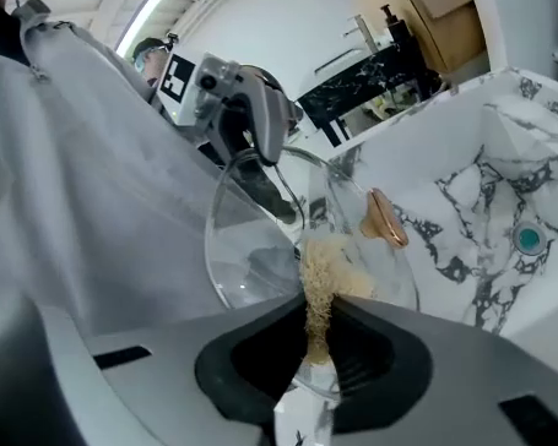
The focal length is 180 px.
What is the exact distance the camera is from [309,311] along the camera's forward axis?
101 mm

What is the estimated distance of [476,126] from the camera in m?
0.190

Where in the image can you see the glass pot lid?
(254, 243)

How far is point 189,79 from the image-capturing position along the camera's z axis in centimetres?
17.5

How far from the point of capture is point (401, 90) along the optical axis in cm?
87.7

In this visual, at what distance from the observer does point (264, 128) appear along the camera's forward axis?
16.6 cm

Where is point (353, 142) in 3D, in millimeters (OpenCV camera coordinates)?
(127, -140, 284)

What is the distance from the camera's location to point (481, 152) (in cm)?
22.1

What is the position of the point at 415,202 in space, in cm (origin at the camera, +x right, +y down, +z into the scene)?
(27.5, -3.7, 31.1)

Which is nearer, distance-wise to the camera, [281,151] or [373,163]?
[281,151]

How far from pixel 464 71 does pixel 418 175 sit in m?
0.593

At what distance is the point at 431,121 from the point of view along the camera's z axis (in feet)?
0.702

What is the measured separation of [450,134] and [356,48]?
1.051 m

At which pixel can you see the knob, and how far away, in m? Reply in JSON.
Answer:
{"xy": [384, 219], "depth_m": 0.155}

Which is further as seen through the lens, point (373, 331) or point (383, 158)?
point (383, 158)

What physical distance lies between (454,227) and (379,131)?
21.7 cm

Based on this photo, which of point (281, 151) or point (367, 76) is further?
point (367, 76)

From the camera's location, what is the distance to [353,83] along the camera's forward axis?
0.529 meters

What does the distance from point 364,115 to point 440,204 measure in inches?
49.74
